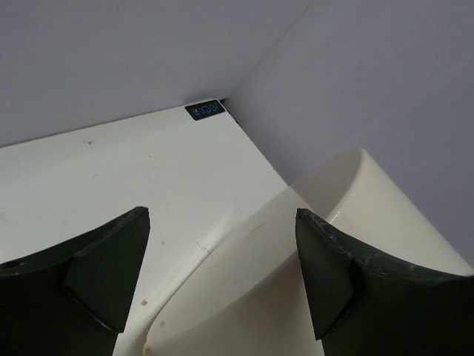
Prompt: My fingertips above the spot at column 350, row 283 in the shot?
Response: Yep.

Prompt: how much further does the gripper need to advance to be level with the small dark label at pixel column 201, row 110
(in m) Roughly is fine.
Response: In the gripper's forward direction, the gap from the tips to the small dark label at pixel column 201, row 110 measures 0.38m.

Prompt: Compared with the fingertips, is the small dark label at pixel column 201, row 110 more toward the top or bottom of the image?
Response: The small dark label at pixel column 201, row 110 is closer to the top edge than the fingertips.

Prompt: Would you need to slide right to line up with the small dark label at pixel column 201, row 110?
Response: Nope

